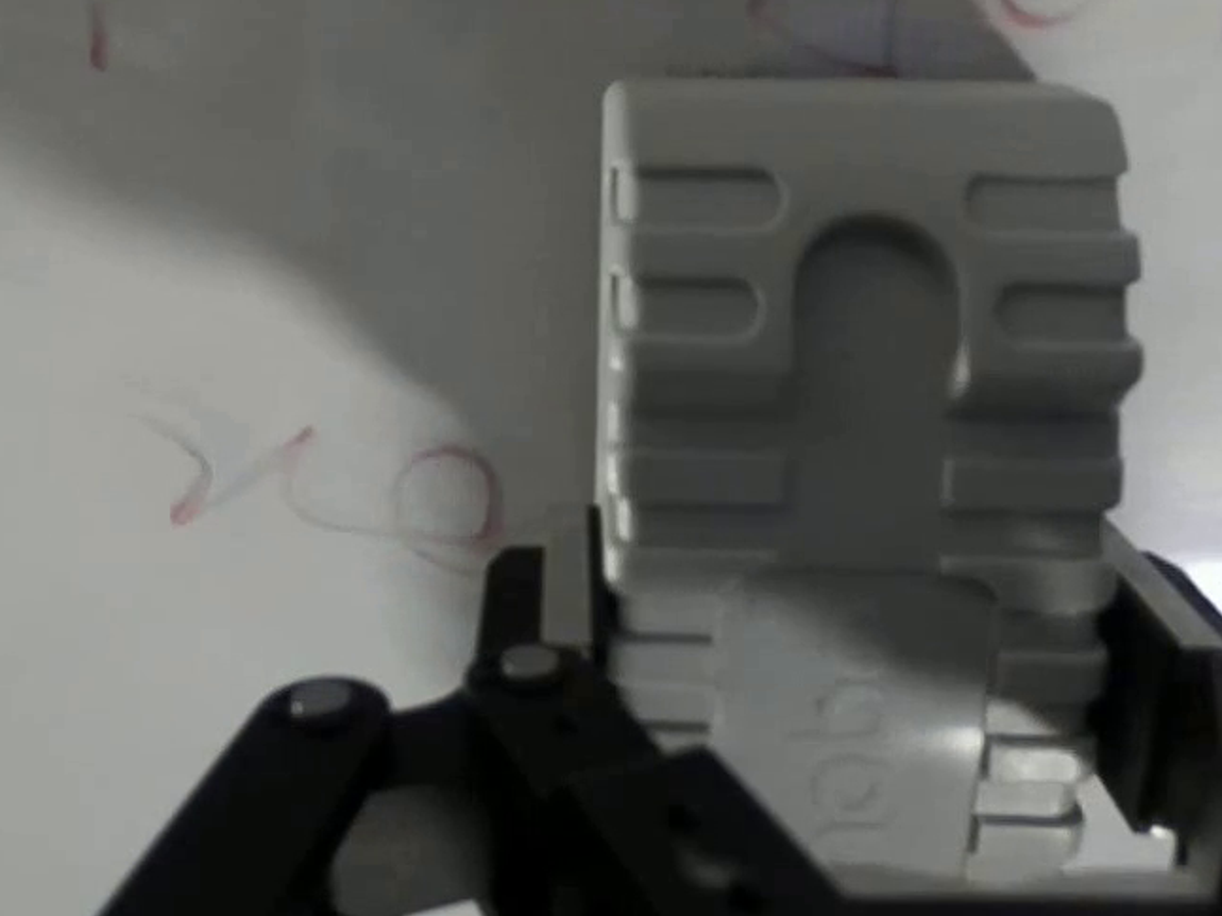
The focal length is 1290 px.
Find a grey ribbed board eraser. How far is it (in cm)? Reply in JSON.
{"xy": [865, 244], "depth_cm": 14.1}
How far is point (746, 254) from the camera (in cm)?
13.8
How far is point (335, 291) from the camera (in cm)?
19.9
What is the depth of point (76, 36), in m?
0.191
